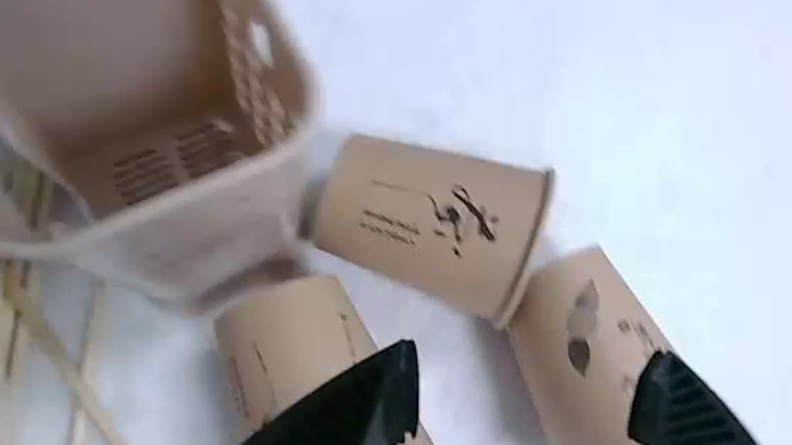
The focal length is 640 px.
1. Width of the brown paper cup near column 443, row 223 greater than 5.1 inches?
No
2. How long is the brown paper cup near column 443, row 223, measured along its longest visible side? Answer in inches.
3.4
